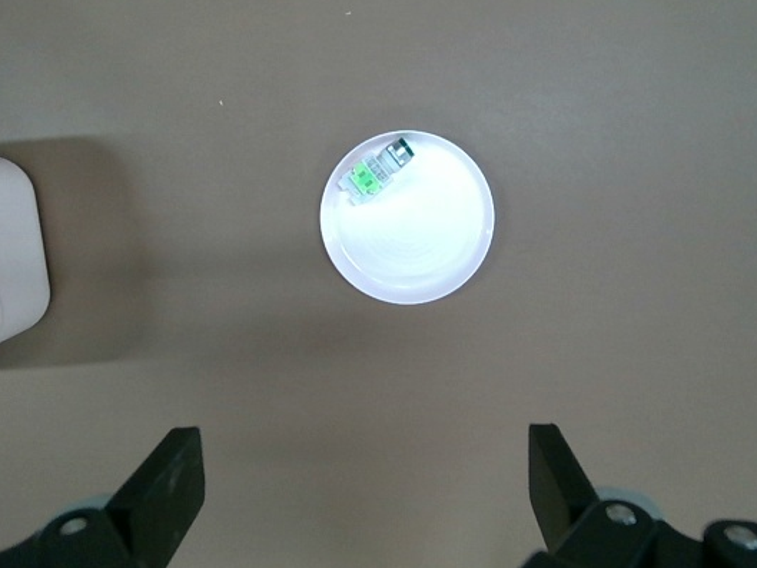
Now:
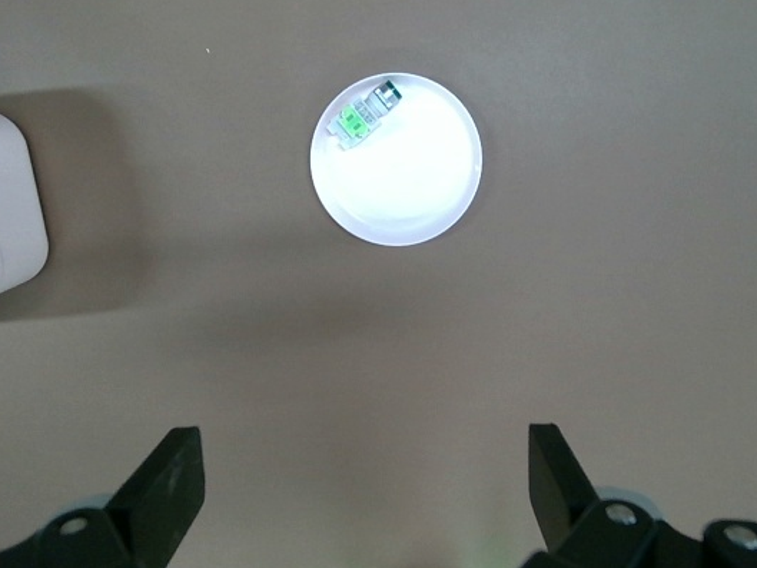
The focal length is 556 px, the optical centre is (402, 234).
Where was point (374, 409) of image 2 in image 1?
[377, 471]
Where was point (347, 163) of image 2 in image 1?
[357, 219]
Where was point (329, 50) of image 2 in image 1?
[343, 106]
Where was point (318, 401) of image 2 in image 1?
[319, 461]
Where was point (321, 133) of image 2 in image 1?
[332, 188]
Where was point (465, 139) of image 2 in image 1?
[477, 197]
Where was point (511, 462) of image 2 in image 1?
[518, 530]
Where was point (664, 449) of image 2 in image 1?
[678, 521]
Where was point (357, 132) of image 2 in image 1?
[368, 189]
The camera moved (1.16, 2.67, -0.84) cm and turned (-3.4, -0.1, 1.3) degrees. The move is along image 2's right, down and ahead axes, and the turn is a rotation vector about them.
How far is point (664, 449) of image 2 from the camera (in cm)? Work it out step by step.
Match in image 1: (678, 521)
Lens distortion: small
Corrected for the turn = (678, 521) rotated by (3.4, 0.1, -1.3) degrees = (677, 475)
Shift in y = 475 - 449 = 26 px
Pixels from centre = 475 - 234 = 241 px
Depth = (focal length × move down - pixels from centre × move ahead) / shift = (556 × 2.67 - 241 × (-0.84)) / 26 = (1484.52 - (-202.44)) / 26 = 1686.96 / 26 = 64.9 cm
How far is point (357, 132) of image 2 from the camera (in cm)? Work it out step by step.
Match in image 1: (368, 189)
Lens distortion: small
Corrected for the turn = (368, 189) rotated by (3.4, 0.1, -1.3) degrees = (367, 156)
Shift in y = 156 - 132 = 24 px
Pixels from centre = 156 - 234 = -78 px
Depth = (focal length × move down - pixels from centre × move ahead) / shift = (556 × 2.67 - (-78) × (-0.84)) / 24 = (1484.52 - 65.52) / 24 = 1419 / 24 = 59.1 cm
